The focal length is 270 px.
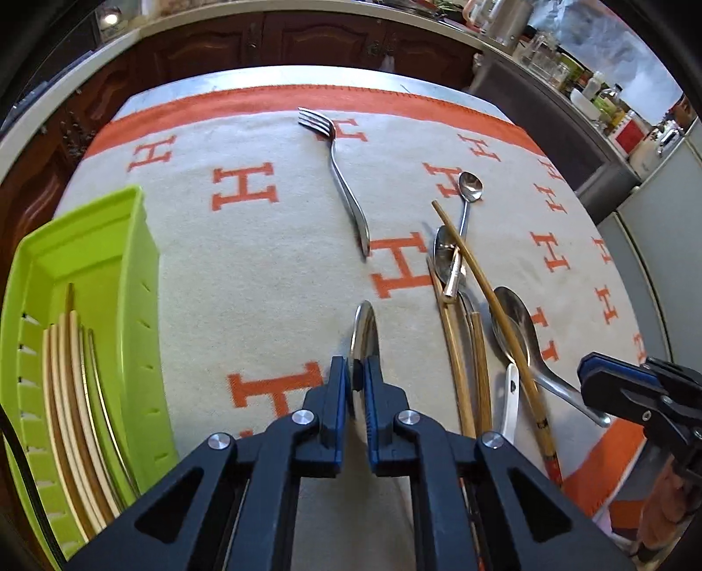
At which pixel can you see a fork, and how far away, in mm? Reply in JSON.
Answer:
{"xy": [346, 188], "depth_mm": 179}

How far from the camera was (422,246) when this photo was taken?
0.173m

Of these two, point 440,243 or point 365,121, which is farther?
point 365,121

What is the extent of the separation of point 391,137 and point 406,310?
17.5 centimetres

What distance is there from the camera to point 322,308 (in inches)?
5.60

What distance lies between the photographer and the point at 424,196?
0.195m

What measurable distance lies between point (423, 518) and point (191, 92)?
0.422m

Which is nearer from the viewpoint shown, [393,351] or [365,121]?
[393,351]

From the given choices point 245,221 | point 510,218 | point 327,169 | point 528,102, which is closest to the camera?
point 245,221

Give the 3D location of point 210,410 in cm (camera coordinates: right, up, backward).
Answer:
(-6.7, -5.4, -11.0)

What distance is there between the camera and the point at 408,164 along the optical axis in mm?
209

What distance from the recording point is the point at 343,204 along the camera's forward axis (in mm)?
174

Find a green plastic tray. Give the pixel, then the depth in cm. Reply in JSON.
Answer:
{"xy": [131, 281], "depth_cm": 8.6}

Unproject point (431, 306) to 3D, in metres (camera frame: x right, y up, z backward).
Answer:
(0.049, -0.005, -0.156)

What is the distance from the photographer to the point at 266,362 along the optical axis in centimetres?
12.6

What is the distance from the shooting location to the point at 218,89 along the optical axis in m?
0.230

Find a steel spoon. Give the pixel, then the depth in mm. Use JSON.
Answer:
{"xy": [363, 338], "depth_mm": 130}

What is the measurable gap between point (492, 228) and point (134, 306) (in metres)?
0.246

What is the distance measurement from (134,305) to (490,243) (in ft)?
0.763

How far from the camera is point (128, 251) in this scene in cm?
8.5
